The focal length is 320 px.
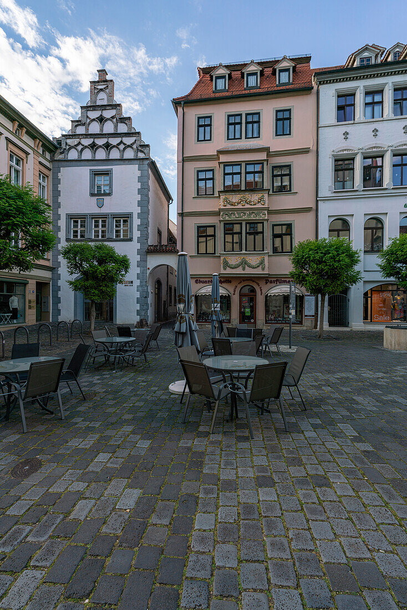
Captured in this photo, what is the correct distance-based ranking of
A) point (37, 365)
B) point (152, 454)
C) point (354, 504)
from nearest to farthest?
1. point (354, 504)
2. point (152, 454)
3. point (37, 365)

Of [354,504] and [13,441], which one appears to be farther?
[13,441]

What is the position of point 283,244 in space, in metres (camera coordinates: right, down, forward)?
(5.46, -4.14, 21.52)

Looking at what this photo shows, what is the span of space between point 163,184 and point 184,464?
28136 mm

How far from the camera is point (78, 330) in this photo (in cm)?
1928

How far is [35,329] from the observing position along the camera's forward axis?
1848 cm

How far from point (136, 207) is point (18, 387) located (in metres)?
19.9

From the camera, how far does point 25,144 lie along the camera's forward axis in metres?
20.4

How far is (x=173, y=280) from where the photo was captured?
3394cm

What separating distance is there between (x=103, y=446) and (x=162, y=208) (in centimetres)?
2747

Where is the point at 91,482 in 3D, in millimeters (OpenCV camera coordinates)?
(-1106, 1745, 3111)

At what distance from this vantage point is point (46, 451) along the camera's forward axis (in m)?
3.74

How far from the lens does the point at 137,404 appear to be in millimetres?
5531

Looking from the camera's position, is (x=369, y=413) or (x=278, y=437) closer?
(x=278, y=437)

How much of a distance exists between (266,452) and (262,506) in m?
1.03

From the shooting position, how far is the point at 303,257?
53.7 feet

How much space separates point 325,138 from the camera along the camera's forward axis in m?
21.0

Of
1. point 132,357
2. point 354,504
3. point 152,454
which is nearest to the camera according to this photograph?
point 354,504

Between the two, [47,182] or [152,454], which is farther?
[47,182]

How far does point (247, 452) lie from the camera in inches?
149

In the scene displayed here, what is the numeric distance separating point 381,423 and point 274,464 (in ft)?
7.26

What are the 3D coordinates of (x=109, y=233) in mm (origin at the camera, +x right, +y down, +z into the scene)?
(-6741, -5111, 22656)

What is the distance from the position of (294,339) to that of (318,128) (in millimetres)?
14633
